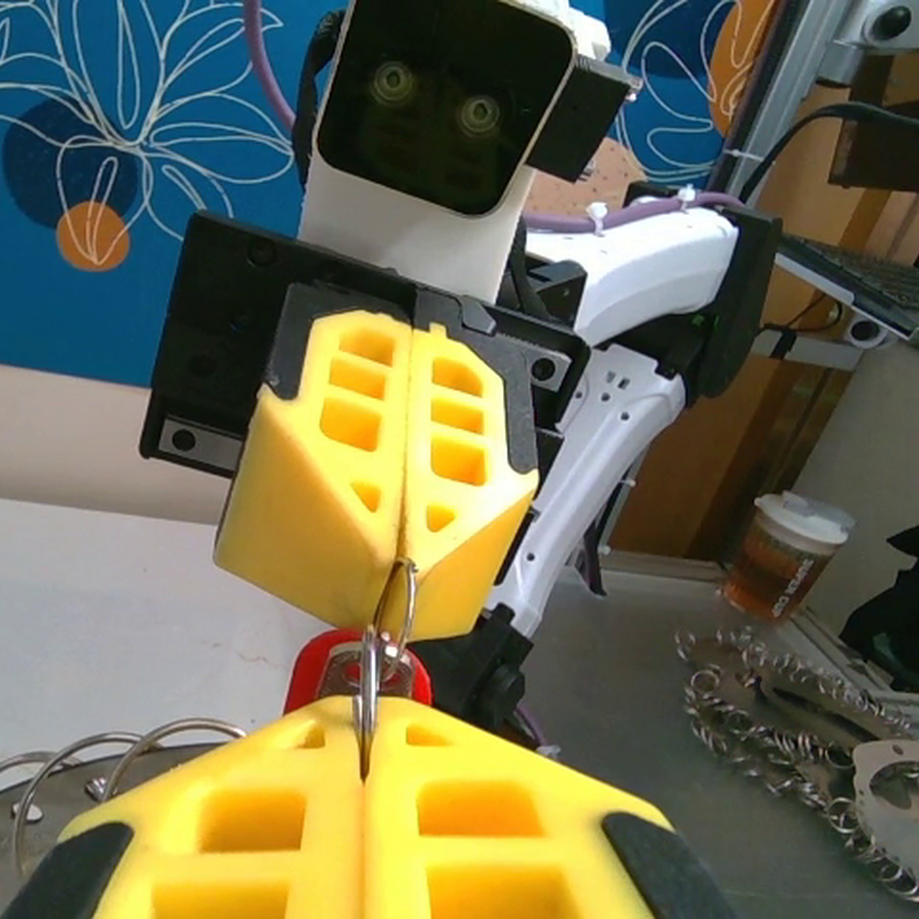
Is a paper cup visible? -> Yes
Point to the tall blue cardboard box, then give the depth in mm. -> Not in frame
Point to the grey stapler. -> Grey stapler not found
